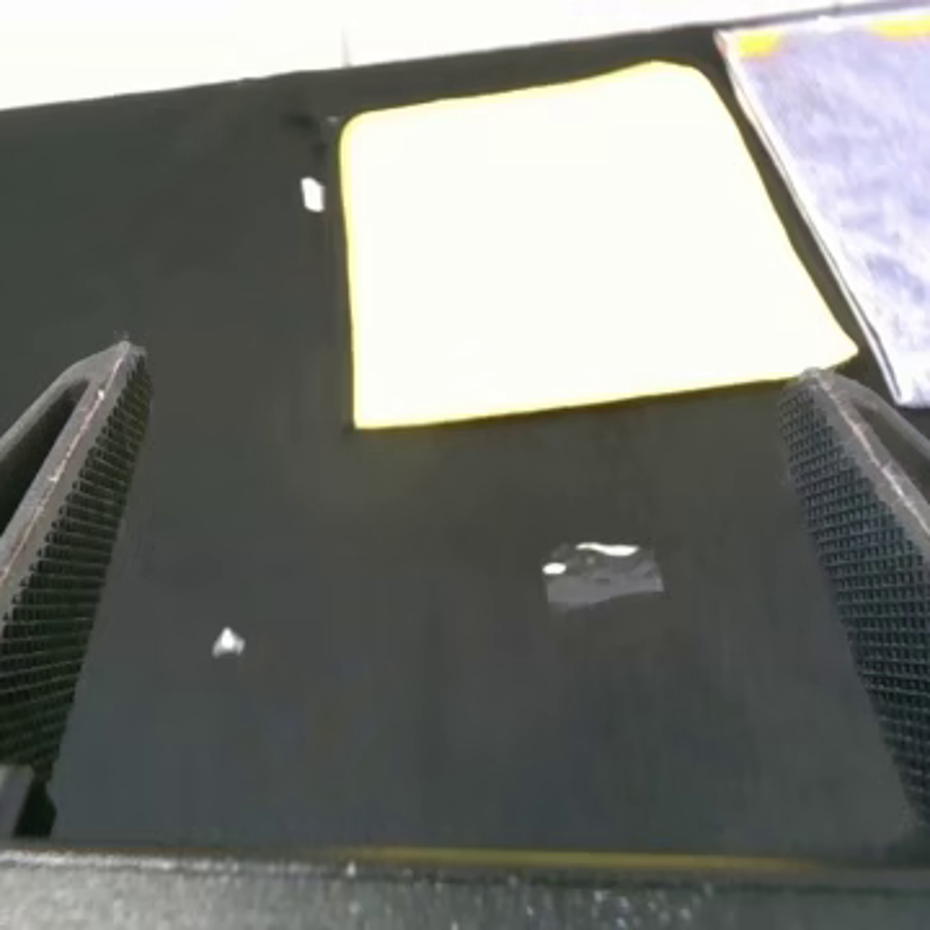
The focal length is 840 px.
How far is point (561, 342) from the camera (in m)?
0.509
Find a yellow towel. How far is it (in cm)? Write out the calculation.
Pixel: (572, 246)
Endpoints: (347, 271), (774, 212)
Size in the image = sqrt((774 - 347)**2 + (271 - 212)**2) = 431 px
True size ~ 28.8 cm
Depth = focal length * true size / size in the image = 840 * 28.8 / 431 = 56.1 cm
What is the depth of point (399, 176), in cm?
58.8
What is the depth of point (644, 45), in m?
0.646
